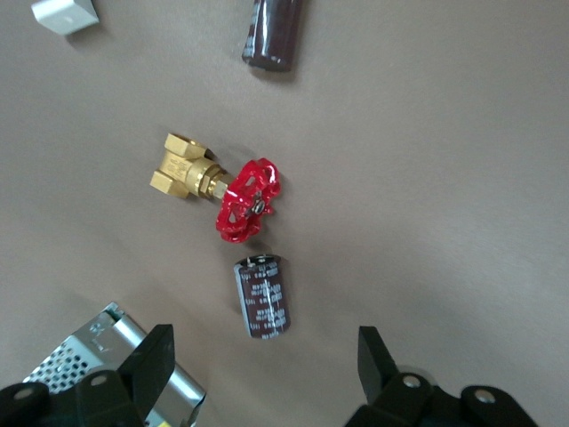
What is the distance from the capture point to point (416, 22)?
203 millimetres

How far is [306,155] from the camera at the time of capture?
0.722ft

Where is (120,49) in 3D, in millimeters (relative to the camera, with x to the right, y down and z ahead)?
(-105, -106, 216)

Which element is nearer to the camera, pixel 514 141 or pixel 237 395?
pixel 514 141

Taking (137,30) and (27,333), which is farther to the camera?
(27,333)

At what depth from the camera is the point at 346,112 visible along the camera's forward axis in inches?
8.42

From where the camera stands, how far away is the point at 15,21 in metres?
0.217

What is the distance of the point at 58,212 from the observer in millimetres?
236

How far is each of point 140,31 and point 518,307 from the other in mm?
303

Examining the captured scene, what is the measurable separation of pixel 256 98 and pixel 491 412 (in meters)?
0.192

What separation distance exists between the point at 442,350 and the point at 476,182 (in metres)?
0.116

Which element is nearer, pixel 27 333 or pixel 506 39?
pixel 506 39

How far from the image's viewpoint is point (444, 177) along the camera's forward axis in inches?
8.54

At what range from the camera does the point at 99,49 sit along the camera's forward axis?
8.51 inches

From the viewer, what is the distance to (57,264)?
243 millimetres

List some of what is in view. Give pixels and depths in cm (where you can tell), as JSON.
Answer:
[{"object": "dark maroon electrolytic capacitor", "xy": [261, 297], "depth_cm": 21.2}, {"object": "red-handled brass valve", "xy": [222, 191]}]

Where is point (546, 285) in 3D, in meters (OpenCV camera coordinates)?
(0.171, 0.045, 0.225)

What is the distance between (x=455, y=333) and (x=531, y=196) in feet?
0.335
